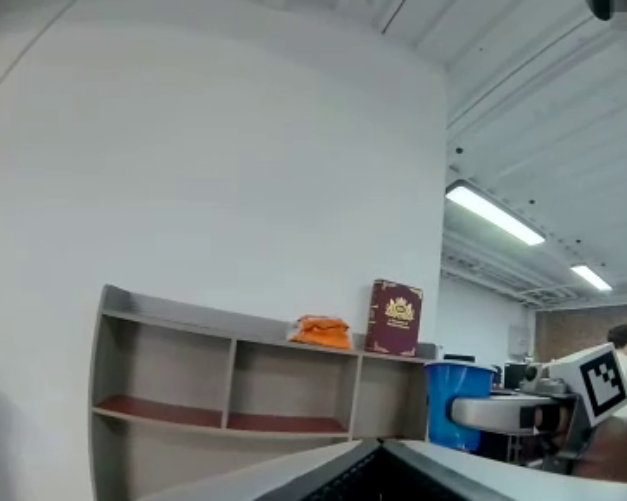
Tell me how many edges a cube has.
Twelve edges
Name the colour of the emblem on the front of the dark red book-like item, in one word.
Gold
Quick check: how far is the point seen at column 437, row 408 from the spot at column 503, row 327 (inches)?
The direct distance between the point seen at column 437, row 408 and the spot at column 503, row 327 works out to 215.0 inches.
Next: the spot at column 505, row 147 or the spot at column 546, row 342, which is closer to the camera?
In the depth comparison of the spot at column 505, row 147 and the spot at column 546, row 342, the closer one is the spot at column 505, row 147.
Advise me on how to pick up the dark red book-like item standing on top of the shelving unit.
Grip it firmly by its two sides and lift it straight up so it doesn't topple.
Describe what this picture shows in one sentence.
A grey shelving unit with an orange item and a dark red book-like item on top stands against a white wall, with a blue container and a gripper-like device to its right.
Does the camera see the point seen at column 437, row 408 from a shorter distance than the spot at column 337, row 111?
Yes
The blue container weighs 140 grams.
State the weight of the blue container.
The blue container weighs 140 grams.
